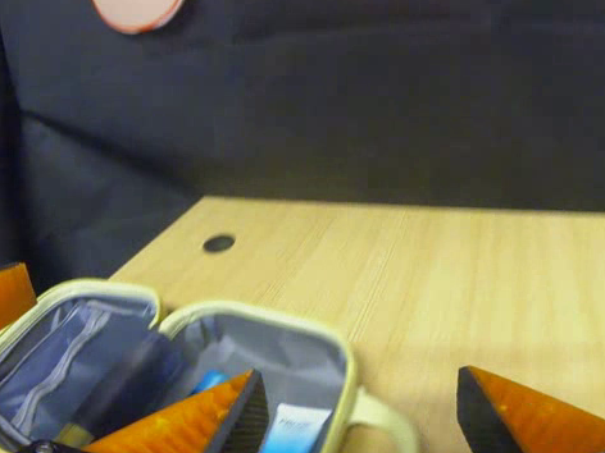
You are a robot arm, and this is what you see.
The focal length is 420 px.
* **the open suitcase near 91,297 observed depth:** 46 cm.
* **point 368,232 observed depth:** 57 cm.
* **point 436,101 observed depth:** 43 cm.
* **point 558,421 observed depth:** 9 cm.
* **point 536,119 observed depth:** 40 cm.
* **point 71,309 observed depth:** 46 cm.
